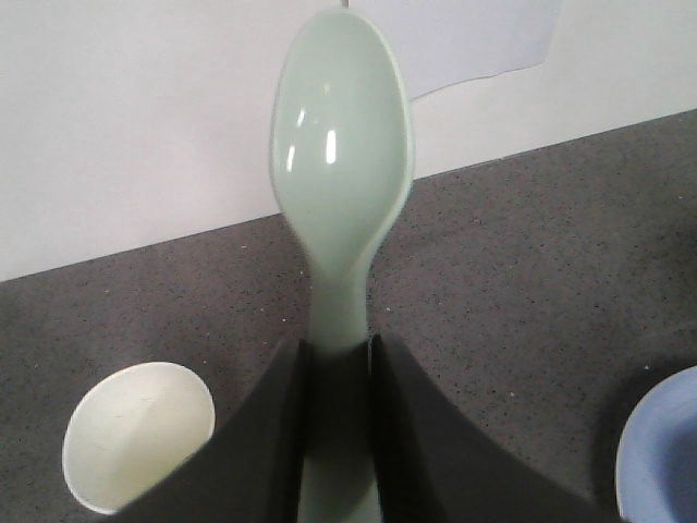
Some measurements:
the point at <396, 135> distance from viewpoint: 12.9 centimeters
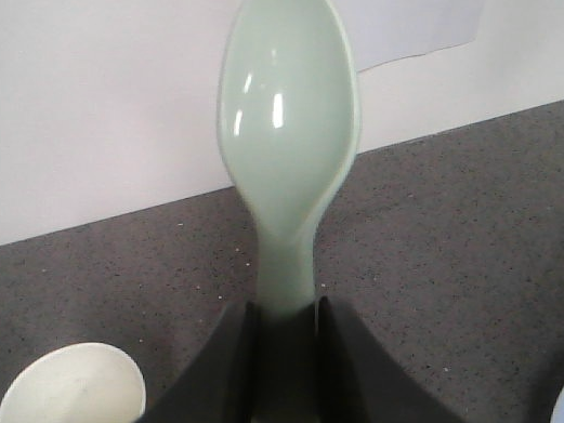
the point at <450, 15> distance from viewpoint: 49.7 centimeters
